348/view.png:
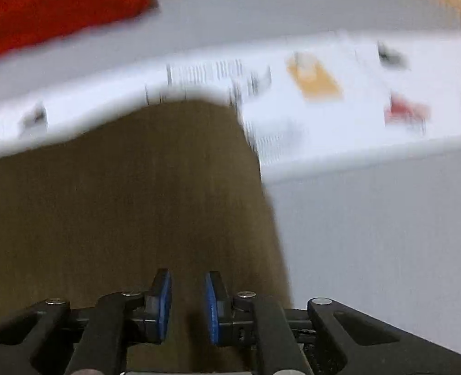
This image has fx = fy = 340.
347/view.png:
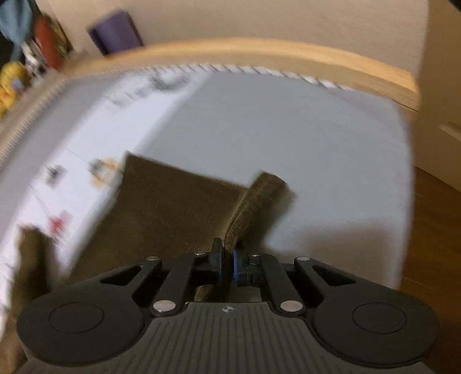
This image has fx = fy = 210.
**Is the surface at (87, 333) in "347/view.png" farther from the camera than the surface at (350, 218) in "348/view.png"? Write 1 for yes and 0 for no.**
0

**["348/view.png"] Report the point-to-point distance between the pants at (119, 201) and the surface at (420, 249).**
25.2 cm

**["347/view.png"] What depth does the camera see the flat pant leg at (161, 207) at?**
24.6 cm

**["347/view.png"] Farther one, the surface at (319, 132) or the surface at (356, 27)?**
the surface at (356, 27)

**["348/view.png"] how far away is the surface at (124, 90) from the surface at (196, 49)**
15.7 cm

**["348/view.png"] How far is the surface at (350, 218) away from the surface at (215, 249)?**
15.2 cm

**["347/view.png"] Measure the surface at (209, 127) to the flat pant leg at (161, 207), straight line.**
13.9 cm

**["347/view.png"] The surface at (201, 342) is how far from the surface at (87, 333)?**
3.1 cm

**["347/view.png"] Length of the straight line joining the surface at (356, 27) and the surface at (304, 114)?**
52.9 cm

